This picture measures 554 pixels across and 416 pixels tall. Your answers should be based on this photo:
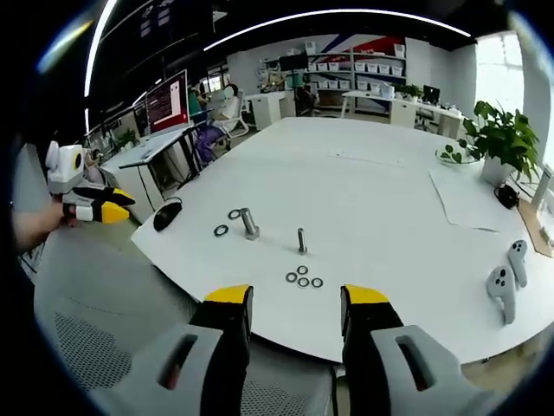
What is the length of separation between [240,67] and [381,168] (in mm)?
6851

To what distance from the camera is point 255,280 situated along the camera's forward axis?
292 mm

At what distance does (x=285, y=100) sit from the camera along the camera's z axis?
3.836 metres

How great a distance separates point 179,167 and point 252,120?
2.448 meters

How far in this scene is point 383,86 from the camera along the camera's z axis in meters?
2.505

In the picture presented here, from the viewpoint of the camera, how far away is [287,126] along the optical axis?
38.98 inches

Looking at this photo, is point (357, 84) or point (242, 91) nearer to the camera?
point (242, 91)

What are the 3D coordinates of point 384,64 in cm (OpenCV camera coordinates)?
(272.1, -407.6, 346.5)

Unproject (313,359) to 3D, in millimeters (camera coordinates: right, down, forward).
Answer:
(34, 209, 187)

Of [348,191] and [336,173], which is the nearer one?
[348,191]

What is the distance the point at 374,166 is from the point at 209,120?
2.651 metres

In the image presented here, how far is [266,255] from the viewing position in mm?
331

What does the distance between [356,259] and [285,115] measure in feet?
14.298

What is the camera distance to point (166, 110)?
1.963ft

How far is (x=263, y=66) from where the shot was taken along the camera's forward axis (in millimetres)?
4792

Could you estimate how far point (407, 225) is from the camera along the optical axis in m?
0.335

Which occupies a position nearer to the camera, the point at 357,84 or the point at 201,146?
the point at 201,146
